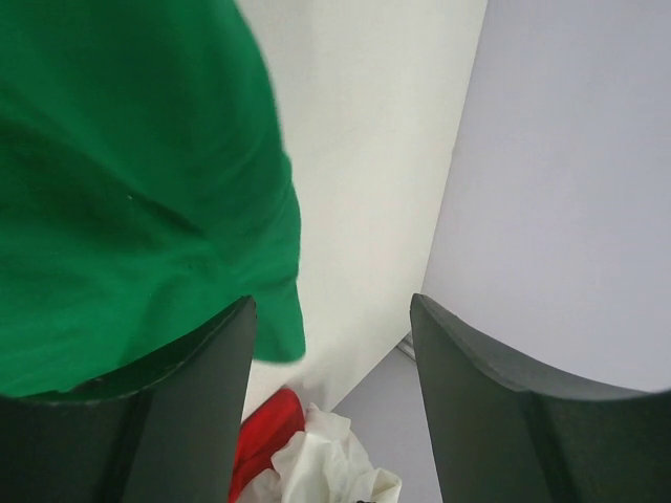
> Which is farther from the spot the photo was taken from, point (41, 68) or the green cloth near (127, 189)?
green cloth near (127, 189)
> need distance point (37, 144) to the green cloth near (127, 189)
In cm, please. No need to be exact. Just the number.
4
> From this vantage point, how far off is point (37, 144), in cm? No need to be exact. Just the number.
14
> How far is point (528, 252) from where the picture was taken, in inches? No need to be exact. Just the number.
19
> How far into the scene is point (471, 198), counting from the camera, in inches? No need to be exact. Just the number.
20
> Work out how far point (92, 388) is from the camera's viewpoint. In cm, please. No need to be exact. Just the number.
7
